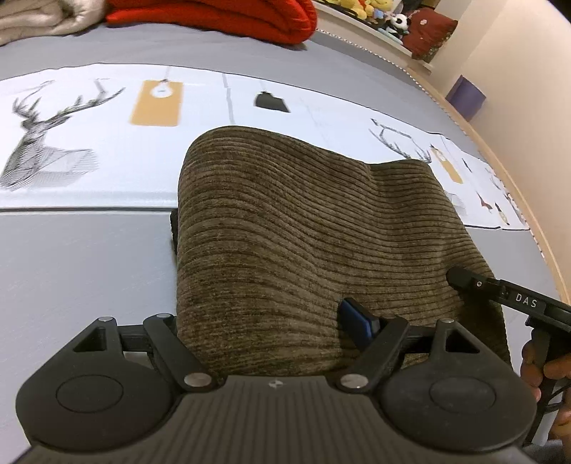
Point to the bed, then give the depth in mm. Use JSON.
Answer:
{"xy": [82, 271], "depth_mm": 152}

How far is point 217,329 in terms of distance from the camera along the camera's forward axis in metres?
0.095

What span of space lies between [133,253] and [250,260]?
0.113 metres

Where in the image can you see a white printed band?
(106,142)

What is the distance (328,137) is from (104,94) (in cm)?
32.7

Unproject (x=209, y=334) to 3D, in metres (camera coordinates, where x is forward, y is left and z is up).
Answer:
(0.094, 0.026, -0.037)

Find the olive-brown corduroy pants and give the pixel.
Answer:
(303, 228)

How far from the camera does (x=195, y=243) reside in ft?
0.375

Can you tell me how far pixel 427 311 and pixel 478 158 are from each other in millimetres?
939

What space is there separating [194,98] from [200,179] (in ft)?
0.829

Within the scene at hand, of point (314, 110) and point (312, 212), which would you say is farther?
point (314, 110)

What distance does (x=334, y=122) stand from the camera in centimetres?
40.6

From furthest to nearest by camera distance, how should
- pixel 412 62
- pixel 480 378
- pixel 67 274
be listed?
pixel 412 62 > pixel 67 274 > pixel 480 378

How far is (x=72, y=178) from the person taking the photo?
0.184 meters

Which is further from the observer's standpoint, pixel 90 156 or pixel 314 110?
pixel 314 110

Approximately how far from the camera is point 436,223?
20.0 cm

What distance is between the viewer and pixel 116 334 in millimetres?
79

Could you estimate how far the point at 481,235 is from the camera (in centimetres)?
40.8

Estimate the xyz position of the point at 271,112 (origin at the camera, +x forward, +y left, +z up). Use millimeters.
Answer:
(352, 10, 181)

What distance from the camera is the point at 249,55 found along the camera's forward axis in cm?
47.8
